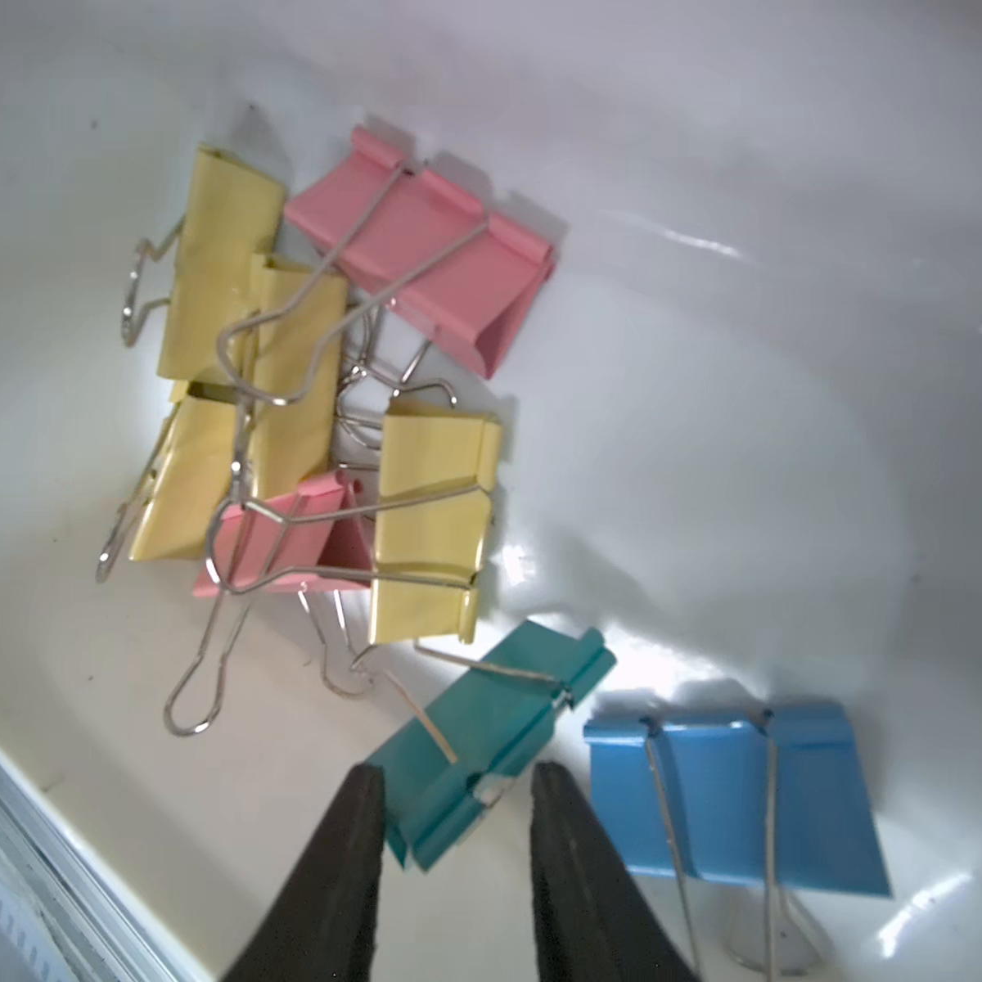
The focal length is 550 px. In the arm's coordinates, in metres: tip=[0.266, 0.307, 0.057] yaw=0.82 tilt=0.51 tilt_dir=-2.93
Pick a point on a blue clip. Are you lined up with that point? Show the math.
Blue clip: at (731, 790)
Where the gripper would land: (461, 801)
Error right in the picture ≈ 0.043 m
Error up in the picture ≈ -0.006 m
Picture right, in the arm's axes = (cos(yaw), sin(yaw)) = (cos(0.82), sin(0.82)) = (0.682, 0.731)
Picture up, in the arm's axes = (-sin(yaw), cos(yaw)) = (-0.731, 0.682)
Move = error right × picture right + error up × picture up = 0.043 × (0.682, 0.731) + (-0.006) × (-0.731, 0.682) = (0.034, 0.027) m
New position = tip + move = (0.266, 0.307) + (0.034, 0.027) = (0.300, 0.334) m
Length of the move = √(0.034² + 0.027²) = 0.043 m
Lined up (within 0.02 m)? 0.043 ≥ 0.02, so no
